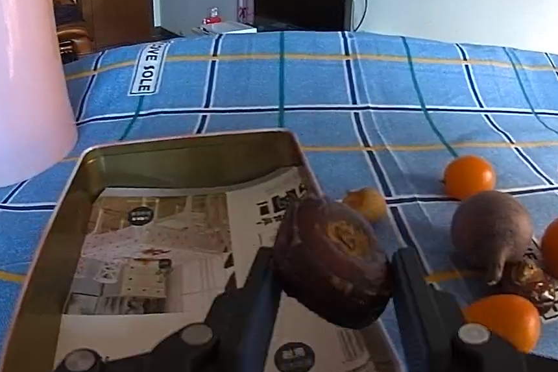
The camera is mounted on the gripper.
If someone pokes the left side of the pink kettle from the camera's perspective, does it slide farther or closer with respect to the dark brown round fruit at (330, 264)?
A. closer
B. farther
A.
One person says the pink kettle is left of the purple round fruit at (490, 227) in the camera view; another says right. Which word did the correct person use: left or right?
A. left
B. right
A.
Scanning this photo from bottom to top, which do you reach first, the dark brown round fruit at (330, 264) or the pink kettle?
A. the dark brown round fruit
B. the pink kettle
A.
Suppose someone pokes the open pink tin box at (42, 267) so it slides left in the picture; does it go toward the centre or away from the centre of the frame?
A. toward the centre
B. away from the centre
B.
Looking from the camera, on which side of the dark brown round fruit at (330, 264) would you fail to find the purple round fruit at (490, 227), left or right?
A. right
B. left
B.
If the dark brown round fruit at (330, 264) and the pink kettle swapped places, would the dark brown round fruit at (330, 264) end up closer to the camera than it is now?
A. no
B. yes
A.
